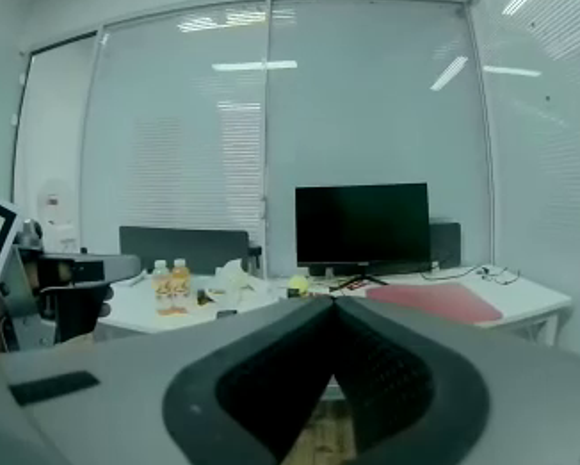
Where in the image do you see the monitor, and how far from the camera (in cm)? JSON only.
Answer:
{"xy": [362, 223], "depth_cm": 119.4}

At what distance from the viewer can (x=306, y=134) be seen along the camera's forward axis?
1343 millimetres

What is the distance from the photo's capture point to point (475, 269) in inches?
48.44

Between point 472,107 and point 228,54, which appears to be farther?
point 228,54

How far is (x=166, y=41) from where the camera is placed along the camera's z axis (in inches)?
54.60

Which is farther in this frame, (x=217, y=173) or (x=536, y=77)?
(x=217, y=173)

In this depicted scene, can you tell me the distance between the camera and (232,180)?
4.699ft

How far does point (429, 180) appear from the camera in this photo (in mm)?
1285

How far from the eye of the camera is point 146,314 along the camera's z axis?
101.8 centimetres

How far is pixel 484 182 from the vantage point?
123.8cm

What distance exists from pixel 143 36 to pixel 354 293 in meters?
2.012

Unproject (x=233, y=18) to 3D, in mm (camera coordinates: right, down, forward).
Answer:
(-388, -1258, 1302)

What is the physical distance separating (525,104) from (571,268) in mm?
750

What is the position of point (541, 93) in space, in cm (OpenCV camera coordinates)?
(105.5, -53.1, 72.8)

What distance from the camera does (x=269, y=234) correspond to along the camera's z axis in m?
1.445

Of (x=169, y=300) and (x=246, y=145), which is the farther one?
(x=246, y=145)

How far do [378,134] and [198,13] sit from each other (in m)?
1.381

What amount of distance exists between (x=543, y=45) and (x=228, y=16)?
1.709m
